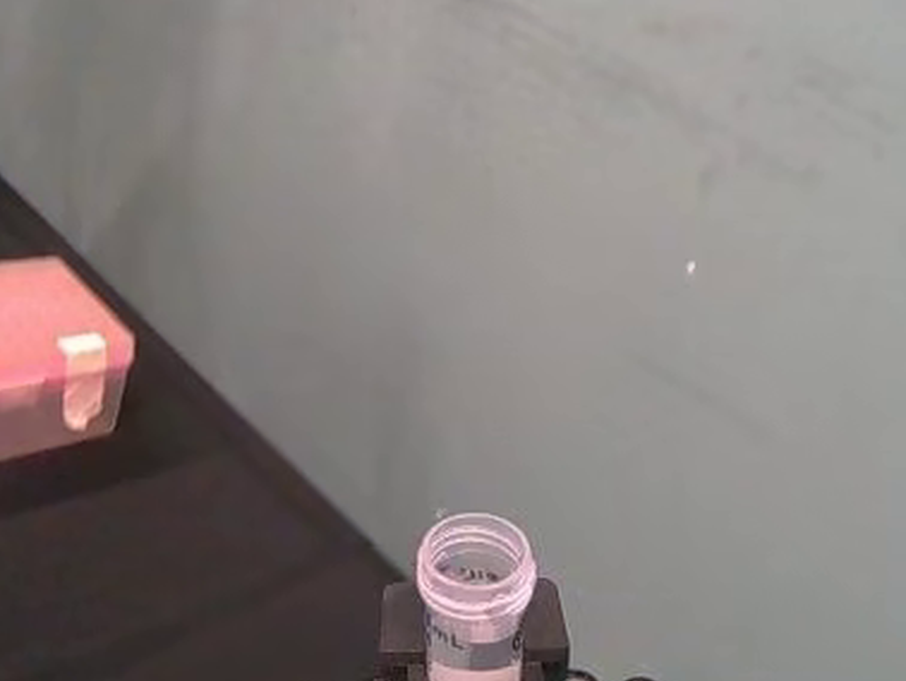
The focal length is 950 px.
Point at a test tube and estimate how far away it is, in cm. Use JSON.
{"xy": [475, 571], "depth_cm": 14.8}
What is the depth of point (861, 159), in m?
0.605
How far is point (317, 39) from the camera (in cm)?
92.3
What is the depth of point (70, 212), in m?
1.324
